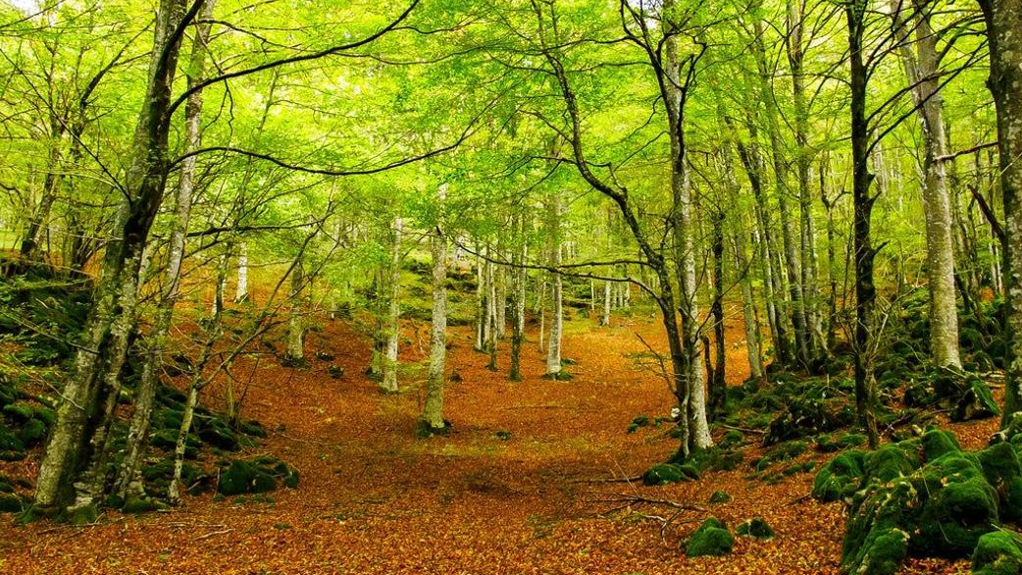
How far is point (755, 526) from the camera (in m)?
6.219
